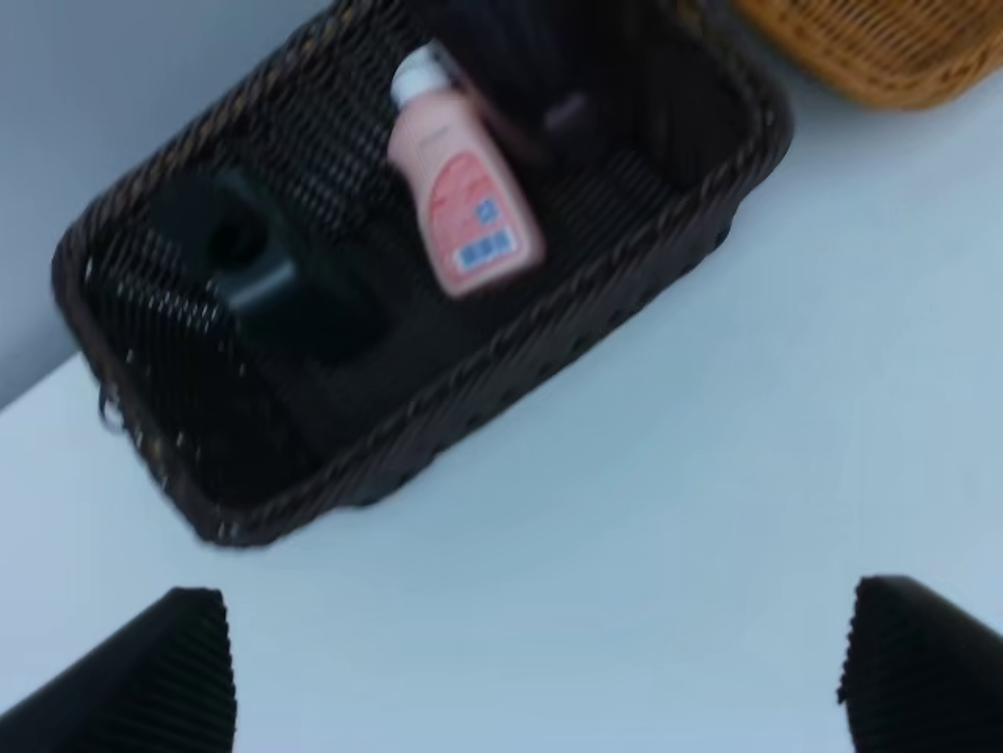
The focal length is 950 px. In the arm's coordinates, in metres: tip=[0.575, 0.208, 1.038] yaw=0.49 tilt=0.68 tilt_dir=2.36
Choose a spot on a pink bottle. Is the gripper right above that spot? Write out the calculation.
Pink bottle: at (463, 196)
Spot straight below the gripper: (679, 616)
Gap right in the picture ≈ -0.085 m
Gap up in the picture ≈ 0.187 m
Picture right, in the arm's axes = (cos(yaw), sin(yaw)) = (cos(0.49), sin(0.49)) = (0.882, 0.471)
Picture up, in the arm's axes = (-sin(yaw), cos(yaw)) = (-0.471, 0.882)
Move = gap right · picture right + gap up · picture up = -0.085 · (0.882, 0.471) + 0.187 · (-0.471, 0.882) = (-0.163, 0.125) m
Goal = tip + move = (0.575, 0.208) + (-0.163, 0.125) = (0.412, 0.333) m
Distance to move = √((-0.163)² + 0.125²) = 0.205 m
Lined up (within 0.02 m)? 0.205 ≥ 0.02, so no
